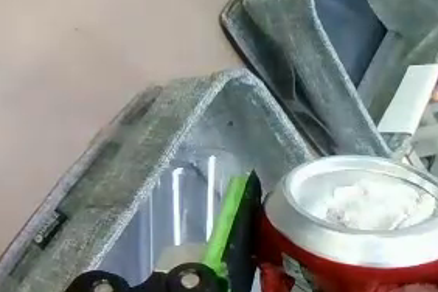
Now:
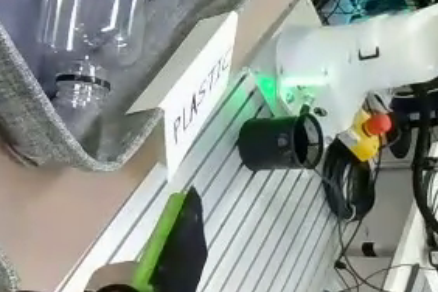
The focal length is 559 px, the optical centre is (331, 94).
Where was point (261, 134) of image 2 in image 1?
out of view
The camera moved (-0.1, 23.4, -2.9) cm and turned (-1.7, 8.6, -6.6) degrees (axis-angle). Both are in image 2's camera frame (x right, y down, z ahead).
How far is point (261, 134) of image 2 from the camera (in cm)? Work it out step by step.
Same point in image 1: out of view, so can't triangulate
Estimated depth ≈ 81.5 cm
